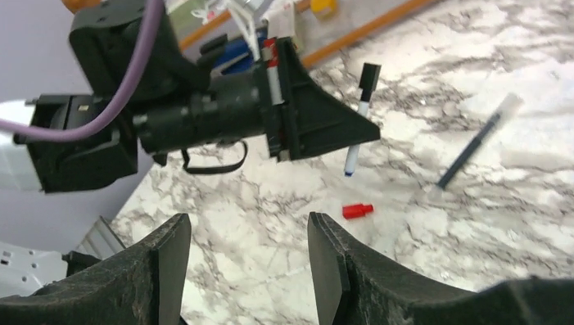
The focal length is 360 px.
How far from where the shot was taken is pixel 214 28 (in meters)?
0.525

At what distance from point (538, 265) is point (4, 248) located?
52.2cm

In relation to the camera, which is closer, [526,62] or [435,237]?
[435,237]

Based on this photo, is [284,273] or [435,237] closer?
[435,237]

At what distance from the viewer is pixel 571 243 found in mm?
300

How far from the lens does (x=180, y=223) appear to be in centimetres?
12.6

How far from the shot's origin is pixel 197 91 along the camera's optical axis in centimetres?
28.3

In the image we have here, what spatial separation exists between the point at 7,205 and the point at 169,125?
0.521 meters

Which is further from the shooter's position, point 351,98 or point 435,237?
point 351,98

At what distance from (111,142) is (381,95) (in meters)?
0.356

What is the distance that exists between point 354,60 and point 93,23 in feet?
1.346

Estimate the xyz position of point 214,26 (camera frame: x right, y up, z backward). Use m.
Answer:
(-0.108, 0.200, -0.525)

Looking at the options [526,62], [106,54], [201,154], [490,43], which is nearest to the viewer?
[106,54]

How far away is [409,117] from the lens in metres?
0.451

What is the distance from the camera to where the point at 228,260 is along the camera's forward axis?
477 mm

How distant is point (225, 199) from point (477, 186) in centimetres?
34.2

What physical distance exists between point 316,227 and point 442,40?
45.2cm

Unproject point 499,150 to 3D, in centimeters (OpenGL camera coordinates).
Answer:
(21.5, 1.2, -37.2)

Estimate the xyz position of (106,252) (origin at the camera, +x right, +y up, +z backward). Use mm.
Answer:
(-338, -168, -636)

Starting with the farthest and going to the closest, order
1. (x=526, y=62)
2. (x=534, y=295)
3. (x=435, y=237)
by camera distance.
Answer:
(x=526, y=62) → (x=435, y=237) → (x=534, y=295)

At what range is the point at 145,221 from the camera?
627 millimetres

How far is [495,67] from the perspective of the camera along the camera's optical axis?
425 millimetres

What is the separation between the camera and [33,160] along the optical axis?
256mm
